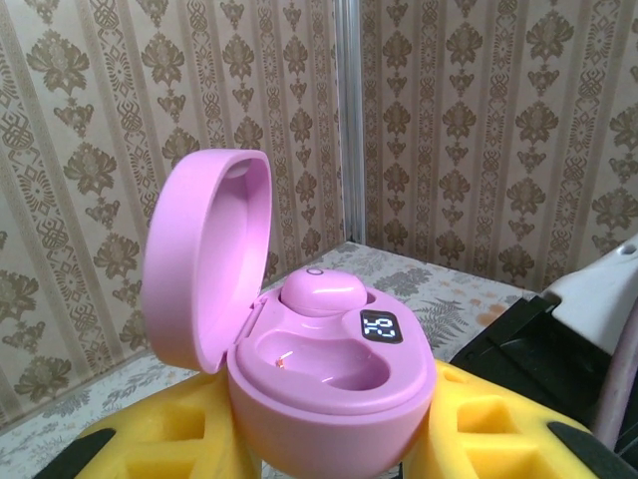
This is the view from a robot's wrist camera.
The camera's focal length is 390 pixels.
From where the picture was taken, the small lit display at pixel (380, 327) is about 3.2 inches away.
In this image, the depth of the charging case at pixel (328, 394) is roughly 2.3 inches.
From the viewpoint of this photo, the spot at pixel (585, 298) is 6.2 inches away.
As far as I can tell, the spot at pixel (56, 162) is 20.0 inches from the camera.
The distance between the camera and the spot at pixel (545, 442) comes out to 2.4 inches.
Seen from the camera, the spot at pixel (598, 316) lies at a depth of 5.9 inches.
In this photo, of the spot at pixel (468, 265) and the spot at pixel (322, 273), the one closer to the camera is the spot at pixel (322, 273).
